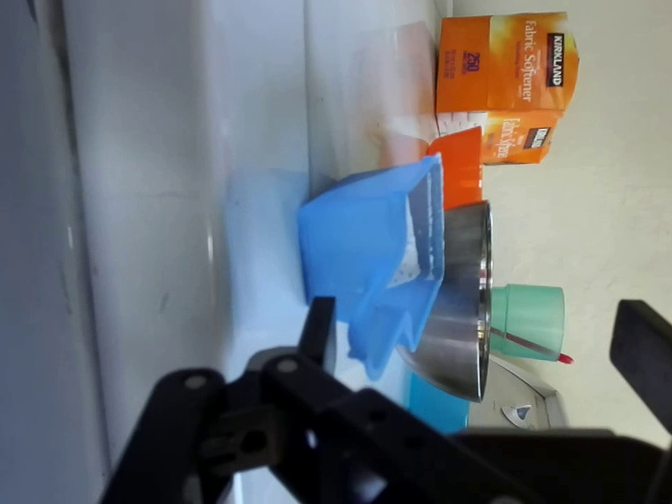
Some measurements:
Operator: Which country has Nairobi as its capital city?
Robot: Nairobi is the capital of Kenya.
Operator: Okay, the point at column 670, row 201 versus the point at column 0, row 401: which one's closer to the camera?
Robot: point at column 0, row 401
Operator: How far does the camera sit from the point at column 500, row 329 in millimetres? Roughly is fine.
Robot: 555
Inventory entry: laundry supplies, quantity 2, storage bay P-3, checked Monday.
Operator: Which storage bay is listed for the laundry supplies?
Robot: P-3
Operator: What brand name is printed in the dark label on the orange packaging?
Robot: Kirkland
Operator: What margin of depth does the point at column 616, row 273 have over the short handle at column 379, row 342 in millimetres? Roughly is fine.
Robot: 589
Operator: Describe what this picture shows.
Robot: A dark gripper is next to a blue plastic scoop on a glossy white surface, with a metal bowl, a green cup and orange boxes behind it.
